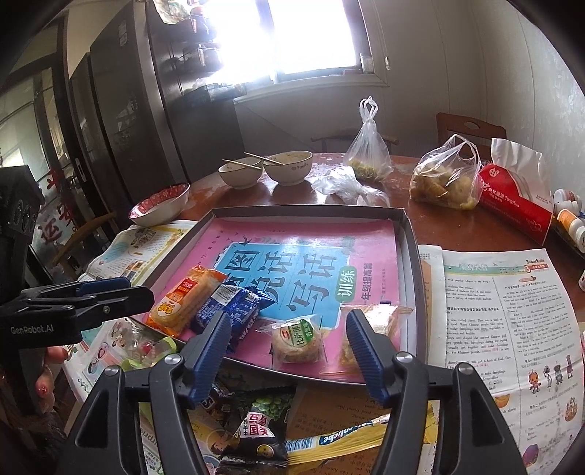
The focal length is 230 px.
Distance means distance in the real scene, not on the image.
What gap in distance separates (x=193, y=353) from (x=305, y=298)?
153 mm

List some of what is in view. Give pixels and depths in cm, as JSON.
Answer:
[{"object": "black packet", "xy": [256, 435], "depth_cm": 10.9}, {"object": "yellow stick pack", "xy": [340, 439], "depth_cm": 10.1}]

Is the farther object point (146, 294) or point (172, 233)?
point (172, 233)

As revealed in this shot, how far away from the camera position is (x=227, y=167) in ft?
1.776

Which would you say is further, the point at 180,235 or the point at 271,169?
the point at 271,169

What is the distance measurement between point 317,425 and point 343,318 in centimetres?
9.9

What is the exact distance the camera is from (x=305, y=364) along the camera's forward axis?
158 mm

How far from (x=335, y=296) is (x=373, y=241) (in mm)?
94

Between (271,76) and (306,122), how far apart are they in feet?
1.238

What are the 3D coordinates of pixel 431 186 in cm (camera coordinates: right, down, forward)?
(24.5, -12.0, 31.9)

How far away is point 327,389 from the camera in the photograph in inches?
6.18

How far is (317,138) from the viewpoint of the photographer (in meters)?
1.148

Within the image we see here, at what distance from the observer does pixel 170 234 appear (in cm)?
40.9

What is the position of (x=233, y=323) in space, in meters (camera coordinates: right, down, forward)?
(-0.049, 0.058, 0.184)

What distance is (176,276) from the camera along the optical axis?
28.1 cm

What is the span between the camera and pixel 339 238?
0.285 m

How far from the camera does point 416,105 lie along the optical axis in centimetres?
86.4

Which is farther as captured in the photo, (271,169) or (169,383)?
(271,169)
